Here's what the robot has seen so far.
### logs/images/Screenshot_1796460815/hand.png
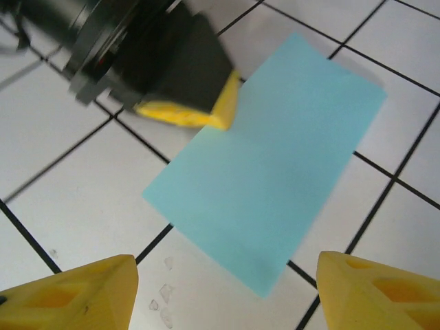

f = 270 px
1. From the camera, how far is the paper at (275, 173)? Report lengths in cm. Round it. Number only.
20
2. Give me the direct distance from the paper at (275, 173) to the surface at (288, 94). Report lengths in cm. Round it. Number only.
8
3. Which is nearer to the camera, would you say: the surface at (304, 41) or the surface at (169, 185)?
surface at (169, 185)
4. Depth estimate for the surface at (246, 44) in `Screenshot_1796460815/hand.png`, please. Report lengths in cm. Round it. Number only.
26
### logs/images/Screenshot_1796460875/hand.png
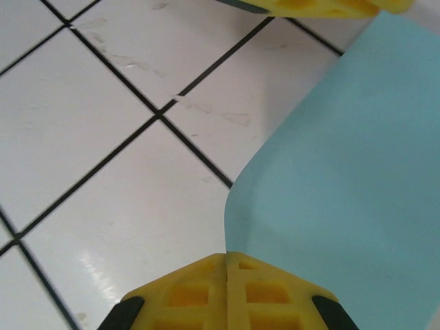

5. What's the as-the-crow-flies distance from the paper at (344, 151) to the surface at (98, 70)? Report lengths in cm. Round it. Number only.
15
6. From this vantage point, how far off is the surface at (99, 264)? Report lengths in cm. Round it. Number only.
13
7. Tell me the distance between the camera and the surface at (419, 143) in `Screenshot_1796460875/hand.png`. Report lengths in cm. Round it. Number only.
14
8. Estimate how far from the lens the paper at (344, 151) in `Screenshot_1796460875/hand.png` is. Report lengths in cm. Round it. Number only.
14
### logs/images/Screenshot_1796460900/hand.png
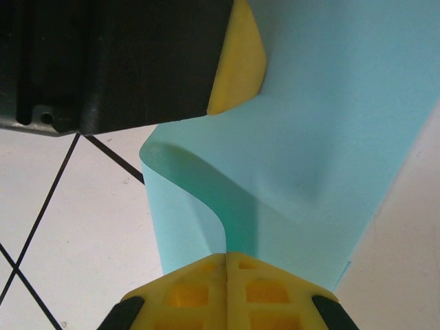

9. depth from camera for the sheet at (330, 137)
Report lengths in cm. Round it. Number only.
10
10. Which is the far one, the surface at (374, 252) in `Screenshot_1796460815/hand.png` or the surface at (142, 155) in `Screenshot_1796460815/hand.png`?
surface at (142, 155) in `Screenshot_1796460815/hand.png`
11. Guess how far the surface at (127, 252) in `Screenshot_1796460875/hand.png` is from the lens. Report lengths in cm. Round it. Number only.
13
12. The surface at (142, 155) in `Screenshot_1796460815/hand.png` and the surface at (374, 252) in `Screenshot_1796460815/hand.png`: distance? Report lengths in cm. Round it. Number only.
18
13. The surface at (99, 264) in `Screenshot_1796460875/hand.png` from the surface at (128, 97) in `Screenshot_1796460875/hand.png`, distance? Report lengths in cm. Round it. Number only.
9
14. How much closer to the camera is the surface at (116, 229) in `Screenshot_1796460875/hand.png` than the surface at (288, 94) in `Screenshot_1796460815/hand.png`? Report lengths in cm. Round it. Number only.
9
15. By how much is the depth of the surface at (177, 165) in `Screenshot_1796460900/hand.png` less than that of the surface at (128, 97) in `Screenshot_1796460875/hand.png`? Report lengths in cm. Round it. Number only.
3
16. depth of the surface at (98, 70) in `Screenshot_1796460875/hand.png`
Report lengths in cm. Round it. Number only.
17
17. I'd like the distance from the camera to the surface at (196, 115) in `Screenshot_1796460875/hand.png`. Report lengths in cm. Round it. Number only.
15
